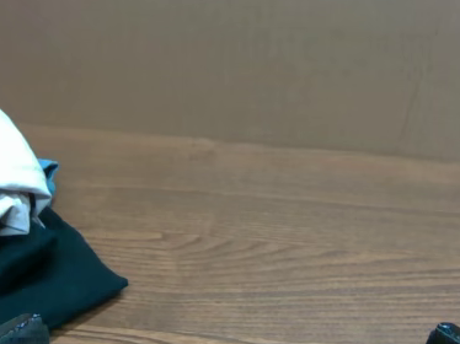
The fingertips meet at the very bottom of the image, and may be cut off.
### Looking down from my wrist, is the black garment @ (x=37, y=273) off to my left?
Yes

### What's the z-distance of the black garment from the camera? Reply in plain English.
Along the camera's viewing axis, the black garment is 29.2 centimetres out.

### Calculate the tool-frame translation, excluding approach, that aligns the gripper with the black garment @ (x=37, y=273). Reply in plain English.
The alignment correction needed for the black garment @ (x=37, y=273) in the gripper frame is 14.9 centimetres left and 10.7 centimetres down.

